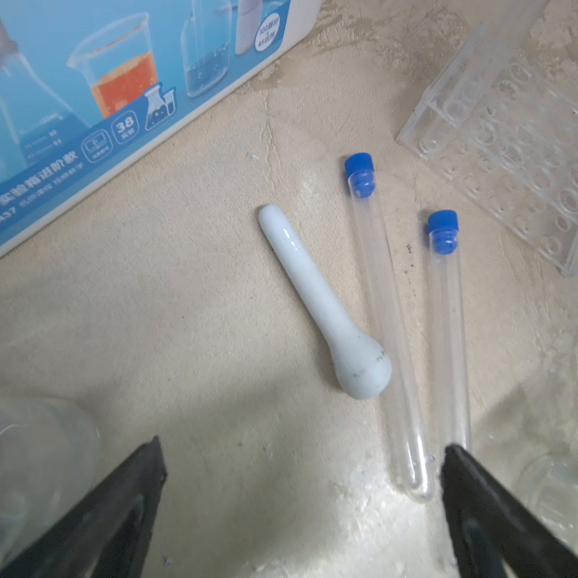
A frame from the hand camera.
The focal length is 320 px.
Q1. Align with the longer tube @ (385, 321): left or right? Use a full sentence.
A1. To center on the longer tube @ (385, 321), the arm must translate right.

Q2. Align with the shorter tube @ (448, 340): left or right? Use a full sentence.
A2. To center on the shorter tube @ (448, 340), the arm must translate right.

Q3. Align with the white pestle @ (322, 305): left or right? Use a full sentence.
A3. To center on the white pestle @ (322, 305), the arm must translate right.

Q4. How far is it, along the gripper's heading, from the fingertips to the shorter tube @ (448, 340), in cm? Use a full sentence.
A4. Ignoring sideways offset, the shorter tube @ (448, 340) is ahead of the fingertips along the tool axis by 7 centimetres.

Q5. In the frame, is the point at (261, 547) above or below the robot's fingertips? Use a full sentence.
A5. In the frame, the point at (261, 547) is below the robot's fingertips.

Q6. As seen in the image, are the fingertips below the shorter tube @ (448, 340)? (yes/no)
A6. Yes.

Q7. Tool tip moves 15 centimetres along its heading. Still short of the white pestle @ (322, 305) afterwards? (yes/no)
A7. no

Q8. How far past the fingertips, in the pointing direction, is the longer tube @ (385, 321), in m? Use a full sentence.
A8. Measured along the approach axis, the fingertips are short of the longer tube @ (385, 321) by 0.08 metres.

